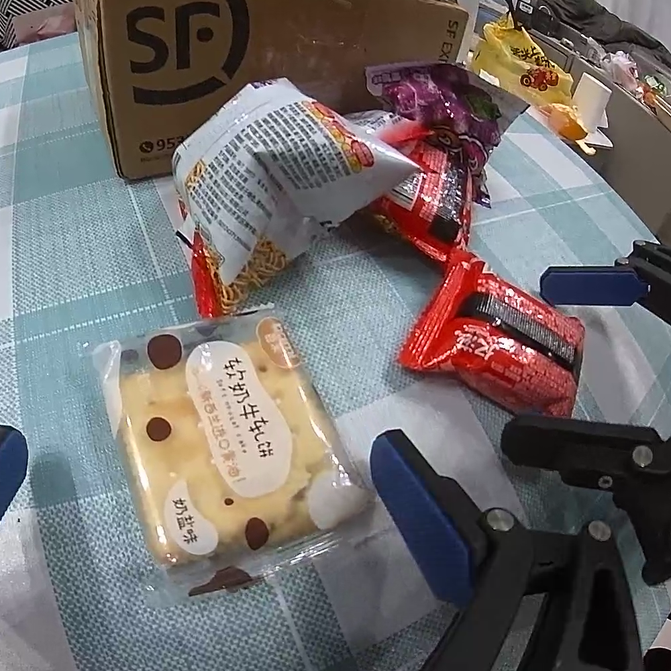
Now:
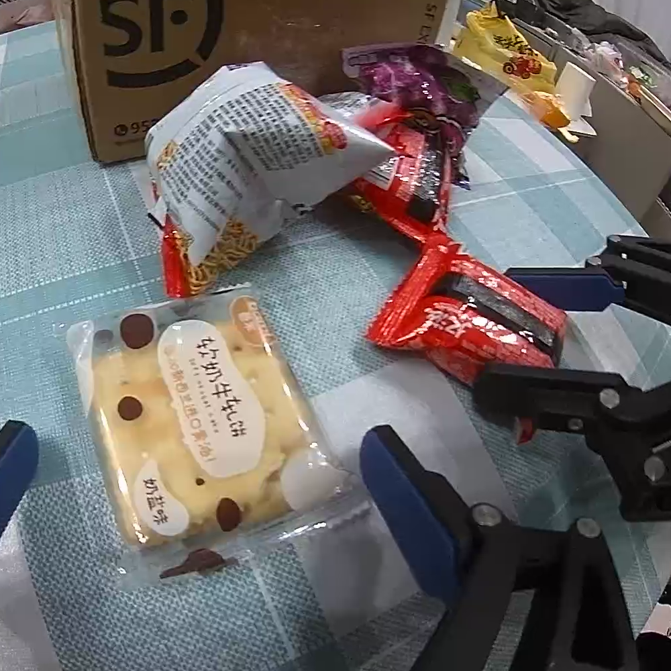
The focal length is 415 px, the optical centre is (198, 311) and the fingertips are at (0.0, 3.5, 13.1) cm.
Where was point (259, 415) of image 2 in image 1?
[286, 435]
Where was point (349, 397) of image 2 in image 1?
[373, 417]
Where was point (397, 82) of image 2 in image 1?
[420, 101]
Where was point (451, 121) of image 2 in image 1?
[473, 139]
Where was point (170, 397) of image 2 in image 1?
[198, 418]
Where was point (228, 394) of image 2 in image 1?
[256, 415]
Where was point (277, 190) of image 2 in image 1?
[305, 208]
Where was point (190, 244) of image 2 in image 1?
[221, 264]
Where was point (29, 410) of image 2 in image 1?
[54, 426]
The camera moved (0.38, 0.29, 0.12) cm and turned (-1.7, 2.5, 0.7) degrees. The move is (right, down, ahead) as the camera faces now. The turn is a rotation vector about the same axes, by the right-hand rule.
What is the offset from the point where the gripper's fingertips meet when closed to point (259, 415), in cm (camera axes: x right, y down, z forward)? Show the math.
Same point in image 1: (286, 435)
Lens distortion: small
With the camera's turn undone = (286, 435) rotated by (1.7, -2.5, -0.7) degrees = (268, 420)
Parallax in x = 268 - 259 = 9 px, too small to triangulate
Depth ≈ 12.7 cm
Right of the camera = (x - centre x) × depth / focal length = (259 - 198) × 12.7 / 415 = 1.9 cm
Down from the camera = (y - centre y) × depth / focal length = (415 - 311) × 12.7 / 415 = 3.2 cm
Offset = (right, down, depth) - fingertips = (1.9, 3.2, 12.7) - (0.0, 3.5, 13.1) = (1.9, -0.3, -0.4) cm
Between the fingers? yes
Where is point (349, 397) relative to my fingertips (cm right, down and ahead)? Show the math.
Same point in image 1: (373, 417)
Lens distortion: too large to triangulate
Depth ≈ 15.4 cm
Right of the camera ≈ 6.0 cm
Down from the camera ≈ 3.4 cm
Offset = (right, down, depth) - fingertips = (6.0, 3.4, 15.4) - (0.0, 3.5, 13.1) = (6.0, -0.1, 2.3) cm
Between the fingers? no
